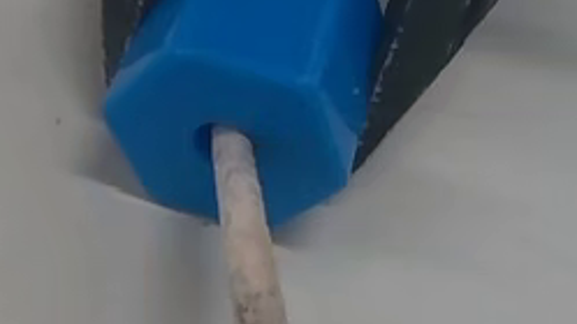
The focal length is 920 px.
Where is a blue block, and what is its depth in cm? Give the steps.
Location: (256, 45)
Opposite edges: (138, 32), (367, 99)
Size in pixels = √((367 - 138)² + (99 - 32)²) = 239 px
True size ≈ 3.0 cm
Depth = focal length · true size / size in pixels = 920 · 3.0 / 239 = 11.5 cm
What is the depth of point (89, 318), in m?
0.114
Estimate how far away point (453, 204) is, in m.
0.134
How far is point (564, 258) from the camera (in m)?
0.132
